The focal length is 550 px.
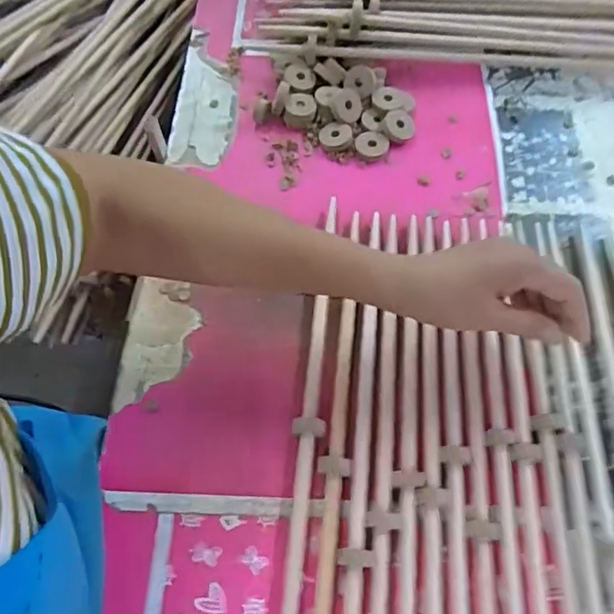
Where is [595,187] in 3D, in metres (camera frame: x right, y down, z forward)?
(0.298, -0.123, 0.566)

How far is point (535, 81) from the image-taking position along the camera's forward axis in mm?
631

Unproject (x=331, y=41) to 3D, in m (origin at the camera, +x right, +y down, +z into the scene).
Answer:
(0.028, -0.298, 0.616)

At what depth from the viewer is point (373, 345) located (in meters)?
0.424

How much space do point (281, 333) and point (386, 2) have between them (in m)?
0.404

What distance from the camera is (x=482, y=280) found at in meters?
0.372

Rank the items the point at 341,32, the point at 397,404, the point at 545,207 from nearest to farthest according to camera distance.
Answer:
1. the point at 397,404
2. the point at 545,207
3. the point at 341,32

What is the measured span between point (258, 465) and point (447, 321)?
7.24 inches

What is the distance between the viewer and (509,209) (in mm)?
548

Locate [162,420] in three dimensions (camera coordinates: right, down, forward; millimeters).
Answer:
(-118, 92, 448)

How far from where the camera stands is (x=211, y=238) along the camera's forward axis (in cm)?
37.1

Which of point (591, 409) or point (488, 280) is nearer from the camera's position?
point (488, 280)

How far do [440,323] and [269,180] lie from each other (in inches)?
10.43

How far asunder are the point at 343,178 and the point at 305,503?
320 mm

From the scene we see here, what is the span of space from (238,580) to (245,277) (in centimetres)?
21.8

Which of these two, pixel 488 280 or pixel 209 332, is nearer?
pixel 488 280

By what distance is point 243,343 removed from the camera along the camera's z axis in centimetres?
49.0

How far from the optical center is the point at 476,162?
570 millimetres

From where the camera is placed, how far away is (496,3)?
2.060 feet

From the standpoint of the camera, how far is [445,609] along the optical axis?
1.261 feet

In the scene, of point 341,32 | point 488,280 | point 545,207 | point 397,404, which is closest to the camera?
point 488,280

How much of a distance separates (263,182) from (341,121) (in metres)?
0.112

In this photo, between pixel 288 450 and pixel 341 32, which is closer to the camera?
pixel 288 450
